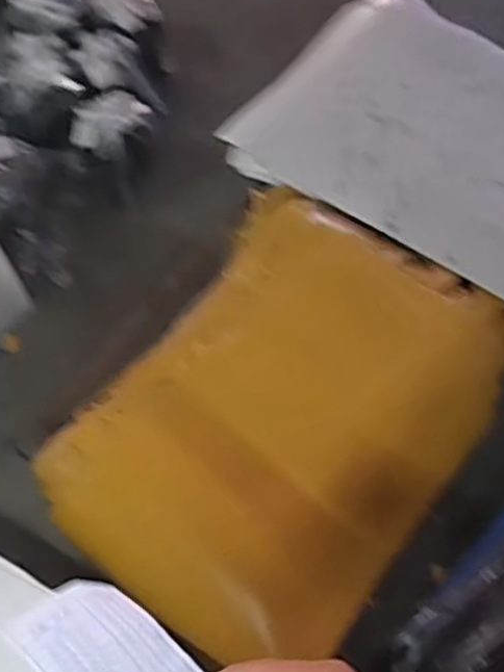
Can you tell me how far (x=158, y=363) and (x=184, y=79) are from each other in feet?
3.806

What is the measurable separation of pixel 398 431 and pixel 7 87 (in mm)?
1341

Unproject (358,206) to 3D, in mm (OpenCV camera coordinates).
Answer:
(263, -312, 1737)

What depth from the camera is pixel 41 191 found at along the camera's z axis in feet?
6.044

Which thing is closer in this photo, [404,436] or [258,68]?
[404,436]

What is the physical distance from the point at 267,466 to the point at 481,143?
102.0 cm

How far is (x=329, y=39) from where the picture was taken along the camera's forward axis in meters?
2.140

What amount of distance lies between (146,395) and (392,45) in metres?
1.189

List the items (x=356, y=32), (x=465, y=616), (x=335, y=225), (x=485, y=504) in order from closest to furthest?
(x=465, y=616), (x=485, y=504), (x=335, y=225), (x=356, y=32)

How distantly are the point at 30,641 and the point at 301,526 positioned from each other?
886mm

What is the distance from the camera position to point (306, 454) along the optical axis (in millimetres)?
1350

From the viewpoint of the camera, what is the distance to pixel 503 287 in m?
1.579

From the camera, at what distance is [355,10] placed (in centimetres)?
217.3

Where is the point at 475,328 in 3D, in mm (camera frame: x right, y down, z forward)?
(489, -15, 1501)

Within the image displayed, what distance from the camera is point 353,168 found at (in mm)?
1727

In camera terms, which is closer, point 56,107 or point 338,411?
point 338,411

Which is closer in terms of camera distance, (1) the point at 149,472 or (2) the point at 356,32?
(1) the point at 149,472

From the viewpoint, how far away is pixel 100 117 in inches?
73.57

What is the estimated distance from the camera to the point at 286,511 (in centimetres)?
130.7

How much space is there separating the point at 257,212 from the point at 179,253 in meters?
0.248

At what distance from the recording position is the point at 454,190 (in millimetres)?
1592

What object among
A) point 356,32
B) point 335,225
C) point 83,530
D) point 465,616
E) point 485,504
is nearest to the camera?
point 465,616

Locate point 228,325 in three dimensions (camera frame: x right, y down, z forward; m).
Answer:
(-0.049, -0.020, 1.501)
